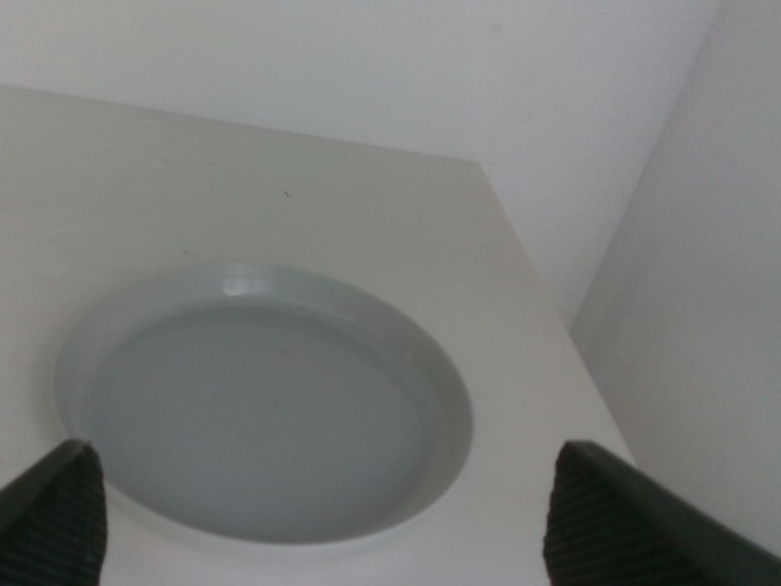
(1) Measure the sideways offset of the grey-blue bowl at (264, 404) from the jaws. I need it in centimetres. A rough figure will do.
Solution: 2cm to the left.
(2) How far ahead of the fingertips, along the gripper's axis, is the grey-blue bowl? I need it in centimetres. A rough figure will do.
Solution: 20cm.
